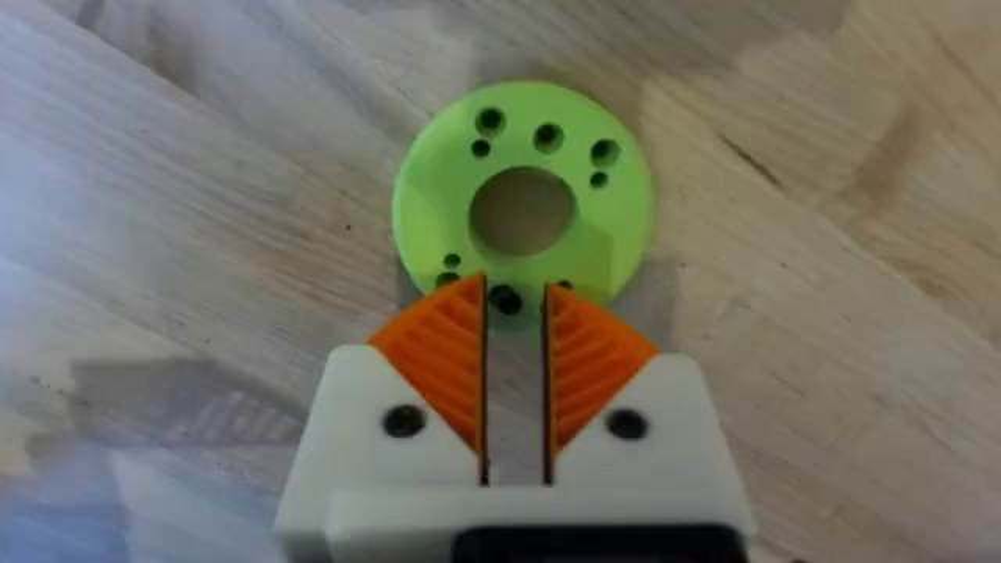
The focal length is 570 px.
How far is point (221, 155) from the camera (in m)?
0.199
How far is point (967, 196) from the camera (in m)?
0.214
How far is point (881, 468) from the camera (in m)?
0.262
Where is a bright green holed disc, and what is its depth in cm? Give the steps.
Location: (523, 124)
Endpoints: (412, 149), (641, 261)
Apparent size = √((641 − 412)² + (261 − 149)²) = 255 px
Real size ≈ 9.2 cm
Distance from the camera = focal length × real size / apparent size = 570 × 9.2 / 255 = 20.6 cm
